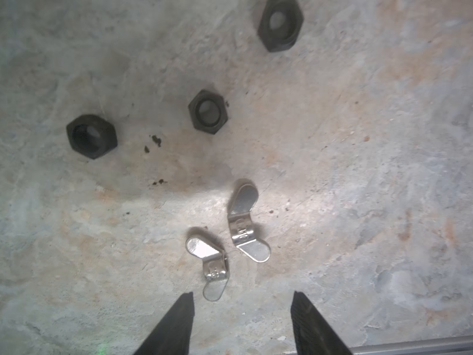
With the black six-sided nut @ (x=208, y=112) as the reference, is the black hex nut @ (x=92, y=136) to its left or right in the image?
left
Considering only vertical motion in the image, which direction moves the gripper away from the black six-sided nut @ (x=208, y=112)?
down
